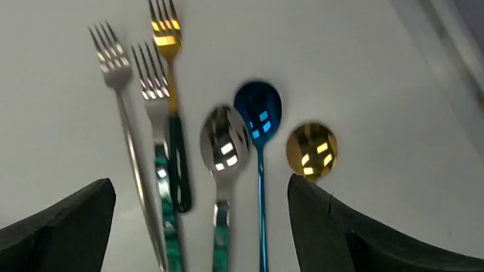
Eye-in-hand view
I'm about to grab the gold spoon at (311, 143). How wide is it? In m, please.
0.046 m.
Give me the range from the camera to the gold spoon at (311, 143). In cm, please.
32.9 cm.
